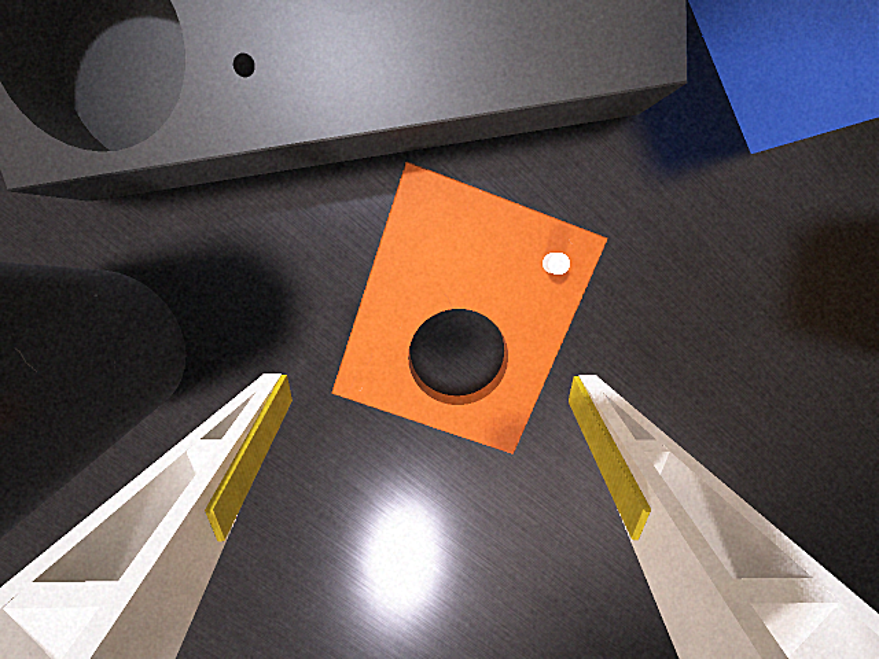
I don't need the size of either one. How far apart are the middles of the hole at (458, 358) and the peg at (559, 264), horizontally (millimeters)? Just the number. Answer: 48
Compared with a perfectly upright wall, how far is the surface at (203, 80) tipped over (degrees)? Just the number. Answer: 90
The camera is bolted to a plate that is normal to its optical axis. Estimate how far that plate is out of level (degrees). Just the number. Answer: 12
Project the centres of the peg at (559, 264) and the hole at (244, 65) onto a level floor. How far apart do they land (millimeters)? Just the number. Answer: 110
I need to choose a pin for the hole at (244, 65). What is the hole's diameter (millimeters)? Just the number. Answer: 6
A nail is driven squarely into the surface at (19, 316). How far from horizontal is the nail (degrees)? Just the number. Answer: 8
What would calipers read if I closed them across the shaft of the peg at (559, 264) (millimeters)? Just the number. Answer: 7
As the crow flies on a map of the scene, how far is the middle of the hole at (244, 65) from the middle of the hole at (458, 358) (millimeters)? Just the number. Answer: 110
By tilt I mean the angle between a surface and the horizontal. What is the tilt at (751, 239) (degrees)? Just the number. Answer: 0
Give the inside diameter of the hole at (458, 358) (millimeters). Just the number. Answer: 38
